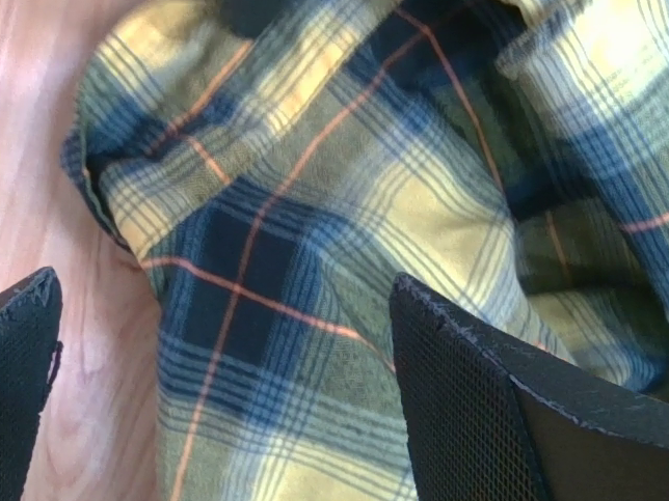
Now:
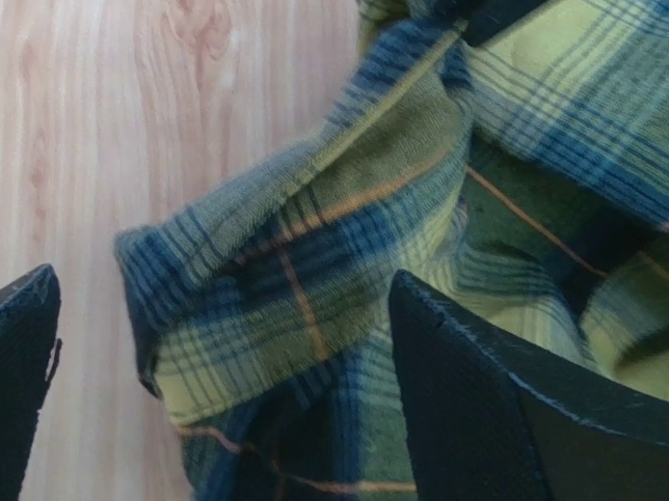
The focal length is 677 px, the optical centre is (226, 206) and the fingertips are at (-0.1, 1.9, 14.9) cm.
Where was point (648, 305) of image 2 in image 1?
[529, 255]
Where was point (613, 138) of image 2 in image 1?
[637, 150]
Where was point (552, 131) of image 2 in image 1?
[598, 127]
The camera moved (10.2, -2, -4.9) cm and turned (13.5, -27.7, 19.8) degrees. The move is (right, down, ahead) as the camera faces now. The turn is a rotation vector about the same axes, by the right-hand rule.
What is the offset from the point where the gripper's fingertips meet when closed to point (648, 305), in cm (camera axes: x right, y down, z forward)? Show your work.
In image 1: (529, 255)
Lens distortion: small
Corrected for the turn = (529, 255) rotated by (-13.5, 27.7, -19.8) degrees = (1138, 244)
Shift in x = 1138 − 648 = 490 px
Pixels from centre = 1138 − 226 = 912 px
Depth = (focal length × move right − pixels from centre × move ahead) ÷ shift = (677 × 10.2 − 912 × (-4.9)) ÷ 490 = (6905.4 − (-4468.8)) ÷ 490 = 11374.2 ÷ 490 = 23.2 cm
Right of the camera ≈ 14.6 cm
Down from the camera ≈ 3.4 cm
Offset = (right, down, depth) − fingertips = (14.6, 3.4, 23.2) − (-0.1, 1.9, 14.9) = (14.7, 1.5, 8.3) cm
Is that point where the fingertips would close? no
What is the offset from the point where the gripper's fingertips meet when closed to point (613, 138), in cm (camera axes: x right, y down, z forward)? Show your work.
In image 1: (637, 150)
Lens distortion: small
Corrected for the turn = (637, 150) rotated by (-13.5, 27.7, -19.8) degrees = (1262, 29)
Shift in x = 1262 − 613 = 649 px
Pixels from centre = 1262 − 226 = 1036 px
Depth = (focal length × move right − pixels from centre × move ahead) ÷ shift = (677 × 10.2 − 1036 × (-4.9)) ÷ 649 = (6905.4 − (-5076.4)) ÷ 649 = 11981.8 ÷ 649 = 18.5 cm
Right of the camera = (x − centre x) × depth ÷ focal length = (613 − 226) × 18.5 ÷ 677 = 10.6 cm
Down from the camera = (y − centre y) × depth ÷ focal length = (138 − 206) × 18.5 ÷ 677 = -1.9 cm
Offset = (right, down, depth) − fingertips = (10.6, -1.9, 18.5) − (-0.1, 1.9, 14.9) = (10.7, -3.8, 3.6) cm
Is that point where the fingertips would close? no
